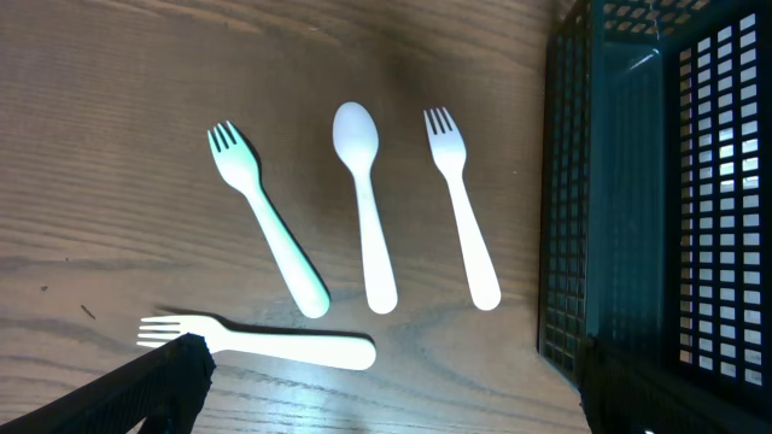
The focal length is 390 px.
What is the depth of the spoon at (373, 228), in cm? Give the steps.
Physical size ≈ 16.1 cm
Edge pixels: (348, 102), (390, 311)
Apparent size = √((390 − 348)² + (311 − 102)²) = 213 px
Distance from the camera = focal length × physical size / apparent size = 390 × 16.1 / 213 = 29.5 cm
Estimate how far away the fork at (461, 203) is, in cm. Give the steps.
Physical size ≈ 15.9 cm
Edge pixels: (438, 109), (488, 309)
Apparent size = √((488 − 438)² + (309 − 109)²) = 206 px
Distance from the camera = focal length × physical size / apparent size = 390 × 15.9 / 206 = 30.1 cm
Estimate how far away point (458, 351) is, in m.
0.293
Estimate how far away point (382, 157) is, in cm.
30.0
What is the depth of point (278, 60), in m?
0.298
